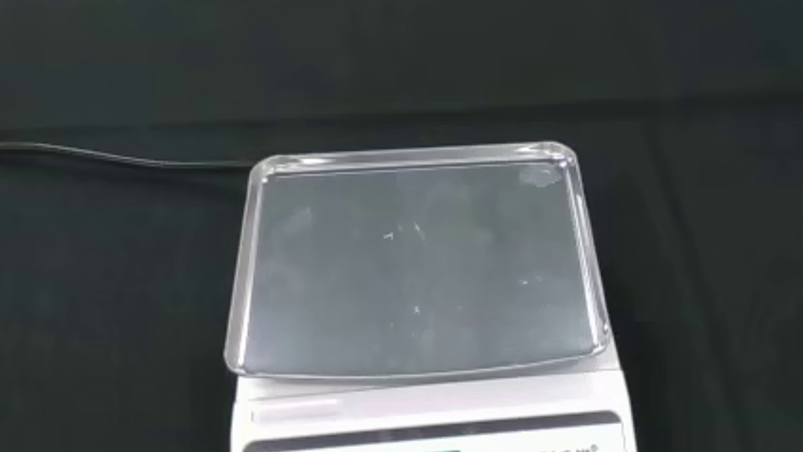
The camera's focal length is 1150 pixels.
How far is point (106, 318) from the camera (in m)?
0.659
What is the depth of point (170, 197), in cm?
73.4
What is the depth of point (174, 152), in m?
0.768
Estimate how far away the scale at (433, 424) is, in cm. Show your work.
Actual size: about 18.3 cm
Opposite edges: (237, 385), (618, 364)
Size in pixels = sqrt((618 - 237)^2 + (385 - 364)^2) = 382 px
Distance = focal length * actual size / size in pixels = 1150 * 18.3 / 382 = 55.1 cm
